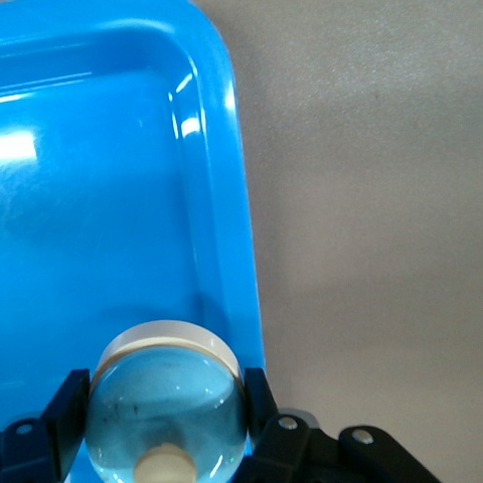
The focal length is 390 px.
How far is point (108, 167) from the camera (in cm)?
17.7
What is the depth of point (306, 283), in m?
0.192
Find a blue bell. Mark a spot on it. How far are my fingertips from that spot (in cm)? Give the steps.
Where the fingertips would meet: pixel (165, 384), depth ~ 16.4 cm
Blue bell: pixel (166, 418), depth ~ 12.5 cm
Ahead = object depth - fingertip depth = 12.5 - 16.4 = -3.9 cm
Right of the fingertips ~ 0.3 cm
Down from the fingertips ~ -0.4 cm
Straight-line distance = sqrt(ahead**2 + right**2 + down**2) = sqrt((-3.9)**2 + 0.3**2 + (-0.4)**2) = 3.9 cm
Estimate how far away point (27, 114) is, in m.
0.173
